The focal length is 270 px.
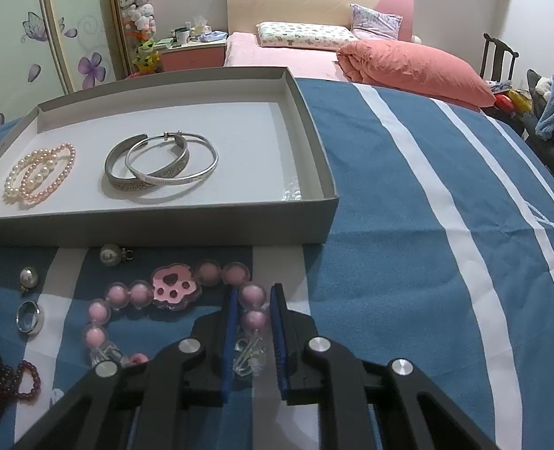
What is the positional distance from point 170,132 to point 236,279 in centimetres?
14.3

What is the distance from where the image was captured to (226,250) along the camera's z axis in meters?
0.145

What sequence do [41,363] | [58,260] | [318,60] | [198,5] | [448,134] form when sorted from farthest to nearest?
[198,5] → [318,60] → [448,134] → [58,260] → [41,363]

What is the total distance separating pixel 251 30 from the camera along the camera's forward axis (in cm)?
162.5

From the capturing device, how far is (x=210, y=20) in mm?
1565

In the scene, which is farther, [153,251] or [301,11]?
[301,11]

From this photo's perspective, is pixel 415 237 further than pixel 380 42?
No

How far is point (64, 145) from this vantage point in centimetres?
19.4

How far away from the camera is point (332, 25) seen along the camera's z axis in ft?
5.176

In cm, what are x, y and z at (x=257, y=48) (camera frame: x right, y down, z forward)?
(-9.7, -105.8, 137.7)

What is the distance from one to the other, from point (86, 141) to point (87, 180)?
7.2 cm

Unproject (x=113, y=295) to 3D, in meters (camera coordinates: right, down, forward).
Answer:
(-0.080, 0.035, 0.113)

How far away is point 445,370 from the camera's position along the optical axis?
0.343 ft

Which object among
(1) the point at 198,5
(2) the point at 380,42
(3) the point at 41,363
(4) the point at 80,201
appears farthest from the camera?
(1) the point at 198,5

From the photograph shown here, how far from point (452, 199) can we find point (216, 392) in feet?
0.693

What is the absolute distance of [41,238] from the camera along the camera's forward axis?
12.4 cm

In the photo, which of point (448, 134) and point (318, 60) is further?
point (318, 60)

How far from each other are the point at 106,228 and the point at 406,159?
230 mm

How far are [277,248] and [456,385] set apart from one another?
12.6 cm

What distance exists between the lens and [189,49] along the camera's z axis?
147.1 centimetres

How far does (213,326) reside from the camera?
0.088 m

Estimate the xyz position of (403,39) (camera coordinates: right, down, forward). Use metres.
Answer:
(1.055, -1.485, 1.640)

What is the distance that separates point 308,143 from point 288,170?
0.024 meters
